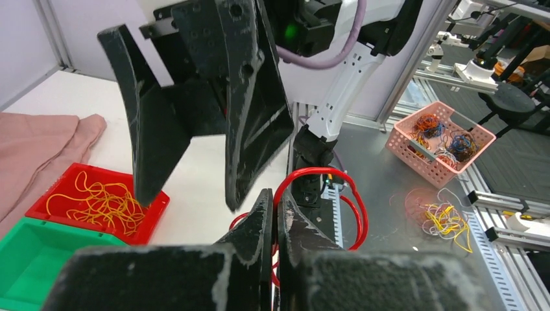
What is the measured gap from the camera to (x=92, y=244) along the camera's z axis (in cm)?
44.6

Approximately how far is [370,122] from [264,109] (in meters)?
0.80

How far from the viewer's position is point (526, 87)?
3.17 m

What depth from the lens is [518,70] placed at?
11.249 ft

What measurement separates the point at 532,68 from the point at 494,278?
404.6cm

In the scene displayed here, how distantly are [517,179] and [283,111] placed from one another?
8.976 ft

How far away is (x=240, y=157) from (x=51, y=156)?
617 millimetres

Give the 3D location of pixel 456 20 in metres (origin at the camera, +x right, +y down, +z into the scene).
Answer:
(0.546, -0.419, 0.854)

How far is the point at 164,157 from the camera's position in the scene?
0.21 metres

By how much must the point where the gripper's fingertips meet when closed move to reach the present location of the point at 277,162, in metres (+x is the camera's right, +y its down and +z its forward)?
(-0.004, -0.004, 0.572)

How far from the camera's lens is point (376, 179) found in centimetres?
74.4

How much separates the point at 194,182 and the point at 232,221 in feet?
0.45

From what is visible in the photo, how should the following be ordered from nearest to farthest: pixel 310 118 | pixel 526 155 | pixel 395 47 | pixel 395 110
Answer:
pixel 395 47
pixel 310 118
pixel 395 110
pixel 526 155

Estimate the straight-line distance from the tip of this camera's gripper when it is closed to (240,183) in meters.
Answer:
0.03

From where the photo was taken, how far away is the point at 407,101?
1067 mm

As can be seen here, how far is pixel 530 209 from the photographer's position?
73.7 cm

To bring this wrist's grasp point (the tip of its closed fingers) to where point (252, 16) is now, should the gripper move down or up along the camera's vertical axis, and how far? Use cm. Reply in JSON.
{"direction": "up", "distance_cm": 9.6}

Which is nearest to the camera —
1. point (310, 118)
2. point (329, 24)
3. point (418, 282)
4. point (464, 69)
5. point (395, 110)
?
point (418, 282)

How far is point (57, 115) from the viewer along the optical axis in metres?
0.66

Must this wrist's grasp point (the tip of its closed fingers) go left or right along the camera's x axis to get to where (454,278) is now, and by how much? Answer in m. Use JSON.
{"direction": "right", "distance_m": 0.021}

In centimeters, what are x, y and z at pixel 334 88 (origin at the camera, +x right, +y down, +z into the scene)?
(10.6, -13.2, 54.1)

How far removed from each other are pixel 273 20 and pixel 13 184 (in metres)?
0.59

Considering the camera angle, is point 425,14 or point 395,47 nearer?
point 395,47

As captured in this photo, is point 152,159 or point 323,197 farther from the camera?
point 323,197

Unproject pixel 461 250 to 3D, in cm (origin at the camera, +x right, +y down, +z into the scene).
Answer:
(41.5, 21.5, 63.3)

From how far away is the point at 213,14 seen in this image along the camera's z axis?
17.3 centimetres

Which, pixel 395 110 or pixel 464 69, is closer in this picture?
pixel 395 110
